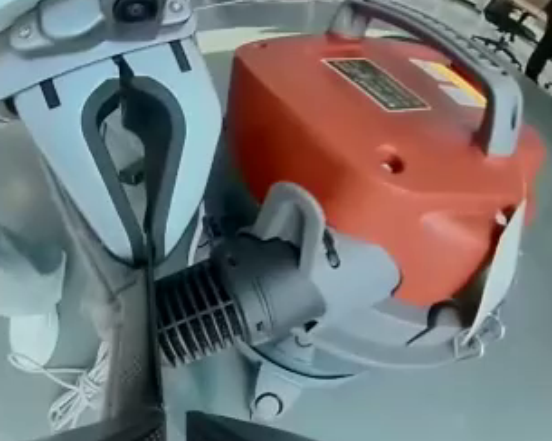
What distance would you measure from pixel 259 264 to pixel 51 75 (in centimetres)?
14.1

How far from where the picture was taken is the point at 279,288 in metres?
0.143

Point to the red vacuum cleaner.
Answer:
(395, 132)

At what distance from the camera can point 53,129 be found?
9.9cm

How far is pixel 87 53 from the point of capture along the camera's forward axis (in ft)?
0.330

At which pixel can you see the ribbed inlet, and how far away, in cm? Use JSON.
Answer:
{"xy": [241, 293], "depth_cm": 13.8}

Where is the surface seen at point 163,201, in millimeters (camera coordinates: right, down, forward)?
(-59, -12, 140)

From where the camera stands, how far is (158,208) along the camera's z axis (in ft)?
0.457

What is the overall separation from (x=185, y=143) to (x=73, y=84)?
0.064 m

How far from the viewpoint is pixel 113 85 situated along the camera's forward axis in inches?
4.42

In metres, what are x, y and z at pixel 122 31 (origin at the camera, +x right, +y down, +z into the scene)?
(-0.063, -0.093, 0.105)

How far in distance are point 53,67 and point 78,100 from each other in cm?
2.0

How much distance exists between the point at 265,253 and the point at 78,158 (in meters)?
0.107

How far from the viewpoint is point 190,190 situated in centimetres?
14.6

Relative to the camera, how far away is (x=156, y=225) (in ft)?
0.455

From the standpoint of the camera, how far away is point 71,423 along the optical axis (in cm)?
32.7
